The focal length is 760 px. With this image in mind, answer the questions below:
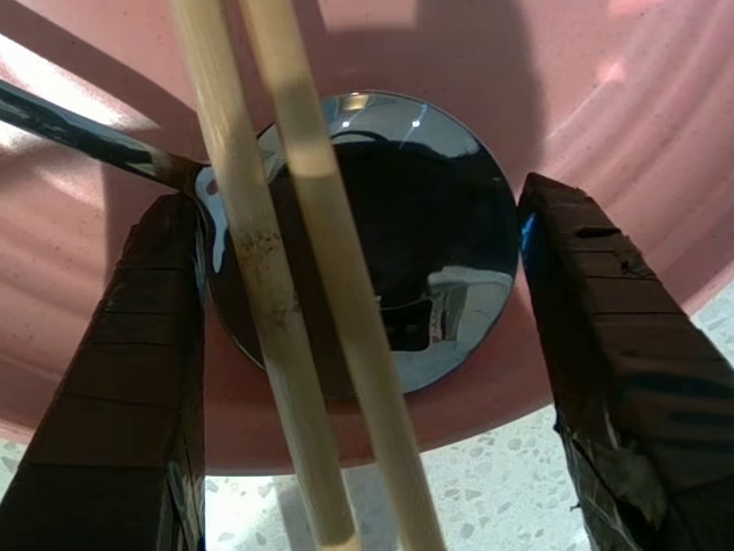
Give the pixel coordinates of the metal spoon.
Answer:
(412,232)

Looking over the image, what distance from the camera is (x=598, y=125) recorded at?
141mm

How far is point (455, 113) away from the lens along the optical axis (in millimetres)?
135

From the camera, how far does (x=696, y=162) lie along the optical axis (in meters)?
0.136

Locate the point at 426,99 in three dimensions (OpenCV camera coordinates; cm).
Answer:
(1.0, -3.1, 13.3)

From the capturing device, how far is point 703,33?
13.6cm

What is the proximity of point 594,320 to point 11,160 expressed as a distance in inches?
3.69

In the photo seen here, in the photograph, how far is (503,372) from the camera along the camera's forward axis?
143mm

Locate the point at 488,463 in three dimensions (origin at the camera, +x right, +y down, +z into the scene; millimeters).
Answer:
(26, 40, 167)

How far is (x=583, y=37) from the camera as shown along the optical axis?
5.33 inches

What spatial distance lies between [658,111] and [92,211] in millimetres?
102

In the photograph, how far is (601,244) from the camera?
121mm

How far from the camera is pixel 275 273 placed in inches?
4.74

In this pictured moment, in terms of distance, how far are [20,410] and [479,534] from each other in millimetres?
106

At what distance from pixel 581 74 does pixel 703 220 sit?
33 millimetres
